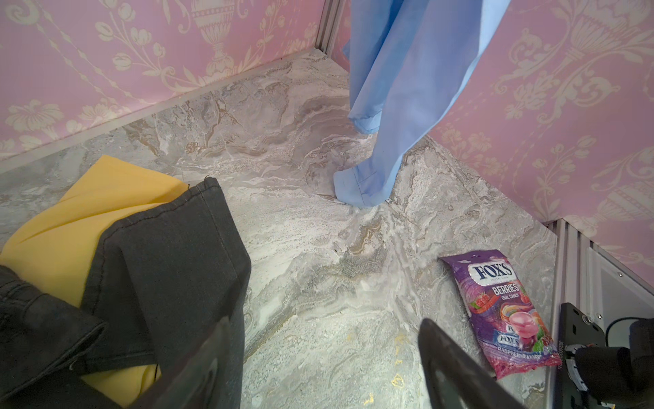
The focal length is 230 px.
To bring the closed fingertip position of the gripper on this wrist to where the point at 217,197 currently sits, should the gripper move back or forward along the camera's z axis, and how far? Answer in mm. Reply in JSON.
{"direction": "forward", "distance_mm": 158}

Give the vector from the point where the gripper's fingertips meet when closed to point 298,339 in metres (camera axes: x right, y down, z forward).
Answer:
(-0.031, 0.105, 0.181)

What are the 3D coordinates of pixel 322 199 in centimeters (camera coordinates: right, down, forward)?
(-0.4, -0.2, 38.3)

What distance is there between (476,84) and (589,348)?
472 mm

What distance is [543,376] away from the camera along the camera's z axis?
33.1 centimetres

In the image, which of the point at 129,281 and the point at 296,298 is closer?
the point at 129,281

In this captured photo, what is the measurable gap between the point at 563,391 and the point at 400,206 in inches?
12.77

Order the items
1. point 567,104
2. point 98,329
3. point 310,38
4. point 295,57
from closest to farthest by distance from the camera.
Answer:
point 98,329, point 567,104, point 295,57, point 310,38

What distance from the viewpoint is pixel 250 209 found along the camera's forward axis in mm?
340

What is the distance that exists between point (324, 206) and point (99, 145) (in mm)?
336

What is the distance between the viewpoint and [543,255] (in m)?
0.46

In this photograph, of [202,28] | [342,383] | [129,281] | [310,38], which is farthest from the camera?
[310,38]

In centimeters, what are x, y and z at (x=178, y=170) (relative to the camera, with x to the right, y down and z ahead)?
(-21.7, -4.2, 34.1)

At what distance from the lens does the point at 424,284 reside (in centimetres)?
35.6

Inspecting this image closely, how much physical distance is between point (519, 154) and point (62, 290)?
763mm

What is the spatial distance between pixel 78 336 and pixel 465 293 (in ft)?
1.43

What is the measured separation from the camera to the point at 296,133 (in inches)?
17.39

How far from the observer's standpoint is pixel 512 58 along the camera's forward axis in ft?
1.46

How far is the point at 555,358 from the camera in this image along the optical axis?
33.2 cm

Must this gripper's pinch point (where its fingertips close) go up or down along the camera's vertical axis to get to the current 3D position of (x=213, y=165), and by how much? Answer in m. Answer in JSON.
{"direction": "up", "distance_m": 0.103}

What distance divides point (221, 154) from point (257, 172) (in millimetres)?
64

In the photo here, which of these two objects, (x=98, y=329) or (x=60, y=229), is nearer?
(x=98, y=329)

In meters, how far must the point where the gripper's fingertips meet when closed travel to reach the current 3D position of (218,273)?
0.17

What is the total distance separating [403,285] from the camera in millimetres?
345

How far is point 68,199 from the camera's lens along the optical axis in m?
0.25

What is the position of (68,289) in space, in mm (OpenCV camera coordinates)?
(-230, 74, 205)

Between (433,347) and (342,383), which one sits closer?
(433,347)
